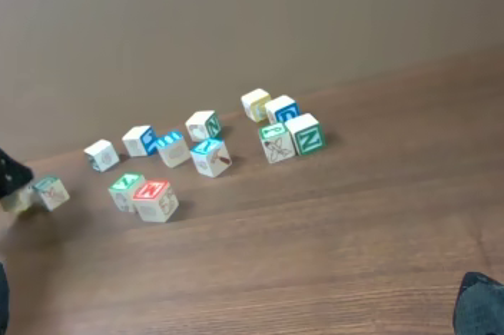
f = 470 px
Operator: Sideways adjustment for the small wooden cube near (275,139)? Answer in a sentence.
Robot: The horizontal offset in the image from the tool tip to the small wooden cube near (275,139) is 1.7 inches right.
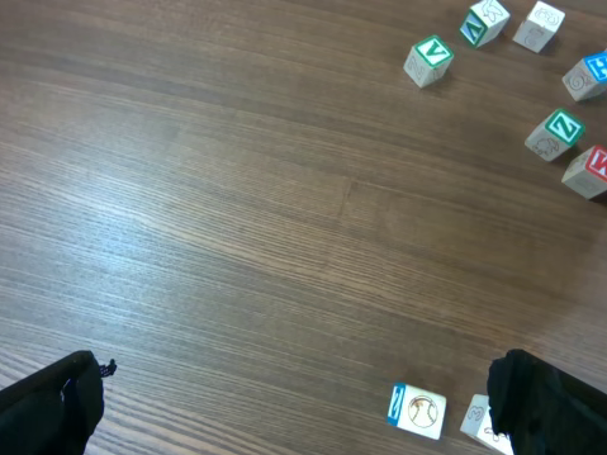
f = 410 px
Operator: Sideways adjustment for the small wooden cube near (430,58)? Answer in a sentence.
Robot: The horizontal offset in the image from the tool tip to the small wooden cube near (430,58) is 4.7 inches right.
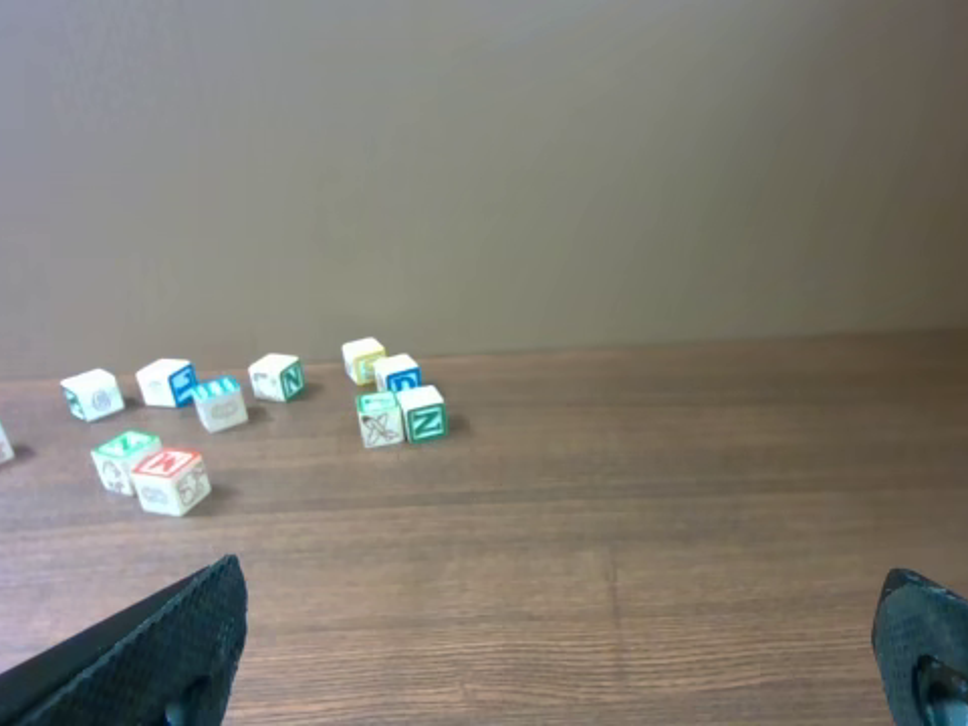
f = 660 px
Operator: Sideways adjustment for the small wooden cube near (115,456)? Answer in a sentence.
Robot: The horizontal offset in the image from the tool tip to the small wooden cube near (115,456) is 11.6 inches left.
